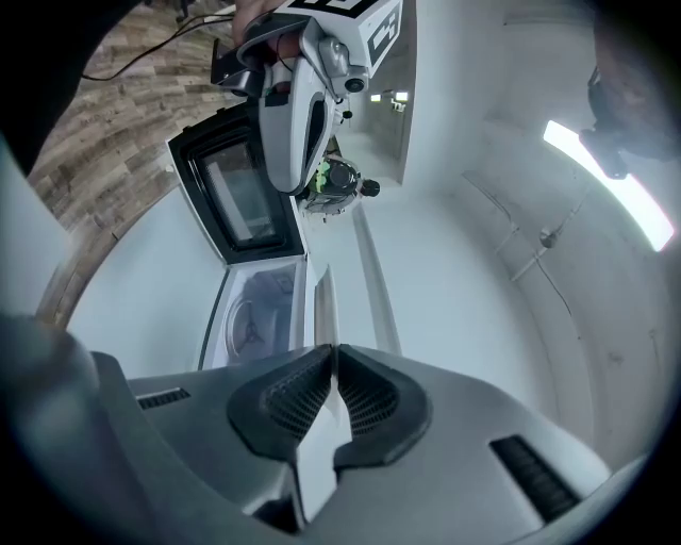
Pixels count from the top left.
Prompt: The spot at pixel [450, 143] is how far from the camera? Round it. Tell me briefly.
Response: Looking through the camera, the spot at pixel [450, 143] is about 64 inches away.

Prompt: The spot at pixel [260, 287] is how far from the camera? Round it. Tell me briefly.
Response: Looking through the camera, the spot at pixel [260, 287] is about 20 inches away.

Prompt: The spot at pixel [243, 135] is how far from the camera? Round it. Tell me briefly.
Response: Looking through the camera, the spot at pixel [243, 135] is about 9 inches away.

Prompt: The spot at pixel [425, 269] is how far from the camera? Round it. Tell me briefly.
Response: Looking through the camera, the spot at pixel [425, 269] is about 60 inches away.

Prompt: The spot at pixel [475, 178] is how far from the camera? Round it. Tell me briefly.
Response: Looking through the camera, the spot at pixel [475, 178] is about 70 inches away.

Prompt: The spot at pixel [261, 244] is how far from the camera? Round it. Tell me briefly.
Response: Looking through the camera, the spot at pixel [261, 244] is about 15 inches away.

